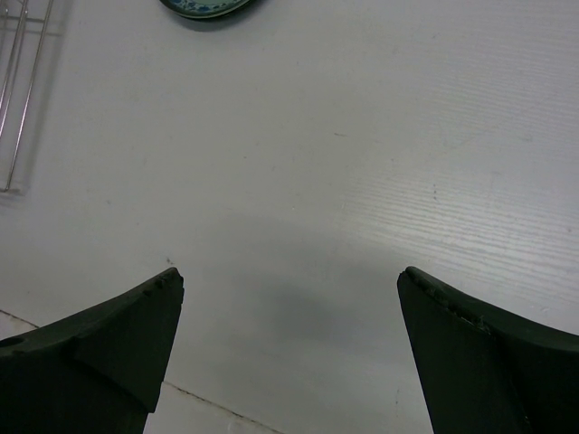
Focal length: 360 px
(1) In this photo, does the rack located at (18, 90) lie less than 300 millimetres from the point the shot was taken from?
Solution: No.
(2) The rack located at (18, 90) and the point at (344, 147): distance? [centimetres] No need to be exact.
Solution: About 39 centimetres.
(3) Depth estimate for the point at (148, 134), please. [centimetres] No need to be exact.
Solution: About 37 centimetres.
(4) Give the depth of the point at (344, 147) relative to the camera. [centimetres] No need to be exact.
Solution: About 31 centimetres.
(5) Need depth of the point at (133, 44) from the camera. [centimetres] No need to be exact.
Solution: About 38 centimetres.
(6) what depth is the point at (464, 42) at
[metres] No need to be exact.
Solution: About 0.29 metres.
